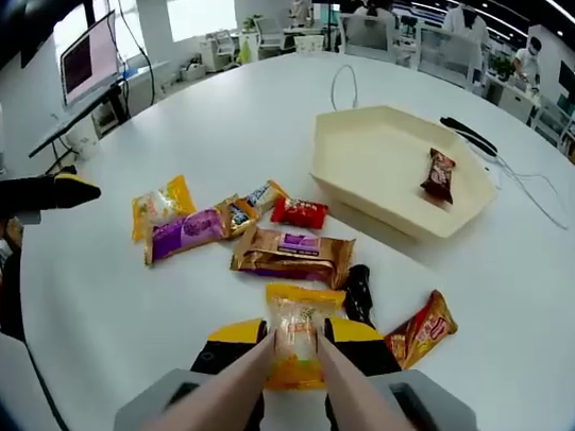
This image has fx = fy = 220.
Operator: Work out how far the small black packet at (358, 294) is from the yellow snack packet at (296, 348). (in inches) Roughly is fine. Tell me briefly.
Robot: Around 2 inches, point to point.
Operator: Estimate the distance from the camera to the small black packet at (358, 294). (in inches) Roughly is fine. Tell me briefly.
Robot: I'd say 5 inches.
Operator: How far does the camera sit from the yellow snack packet at (296, 348) (inches)? Roughly is fine. Tell me briefly.
Robot: Around 4 inches.
